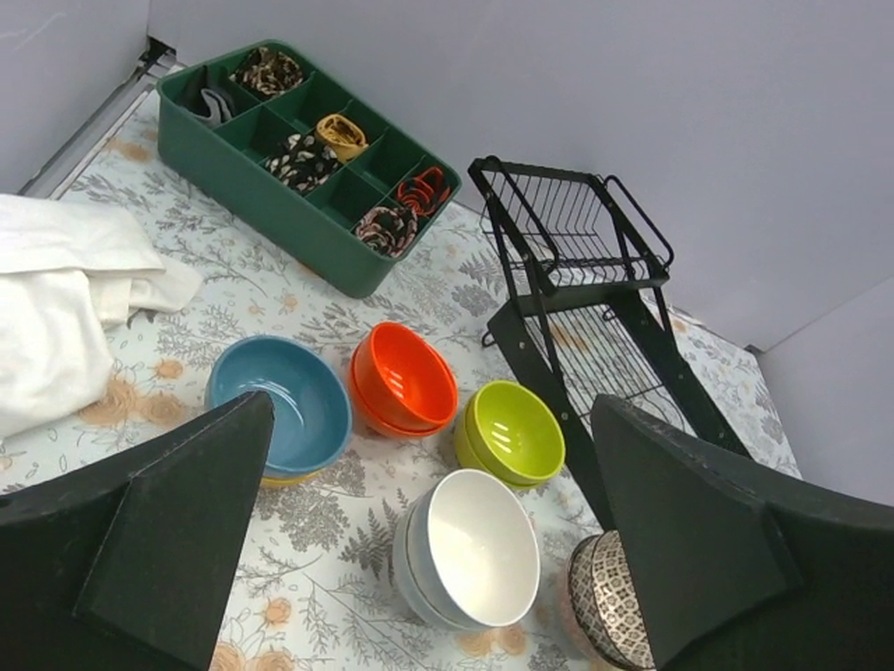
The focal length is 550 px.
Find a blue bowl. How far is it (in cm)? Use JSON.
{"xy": [312, 406], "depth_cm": 46.4}
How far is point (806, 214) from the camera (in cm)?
85.0
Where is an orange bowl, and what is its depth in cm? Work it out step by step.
Pixel: (405, 380)
Edge pixels: (363, 341), (444, 422)
Apparent size = √((444 - 363)² + (422 - 341)²) = 115 px
True size ≈ 10.8 cm
Distance from the camera = focal length · true size / apparent size = 550 · 10.8 / 115 = 51.7 cm
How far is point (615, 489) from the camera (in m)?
0.134
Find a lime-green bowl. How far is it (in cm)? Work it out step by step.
Pixel: (513, 432)
Edge pixels: (481, 389), (546, 478)
Apparent size = √((546 - 481)² + (478 - 389)²) = 110 px
True size ≈ 11.1 cm
Distance from the camera = focal length · true size / apparent size = 550 · 11.1 / 110 = 55.5 cm
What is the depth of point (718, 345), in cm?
100.7
